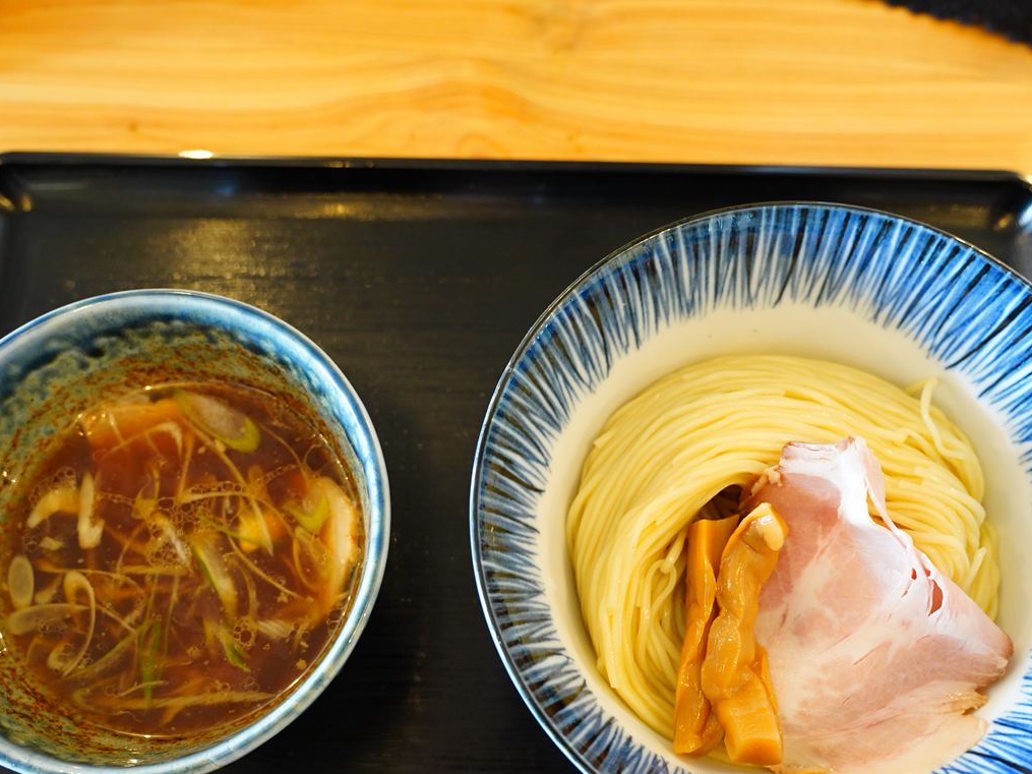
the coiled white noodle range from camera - 35.1 cm.
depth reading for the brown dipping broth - 36.2 cm.
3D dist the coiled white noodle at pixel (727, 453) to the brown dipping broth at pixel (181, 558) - 17.6 cm.
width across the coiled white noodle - 12.6 cm.
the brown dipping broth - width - 10.8 cm.
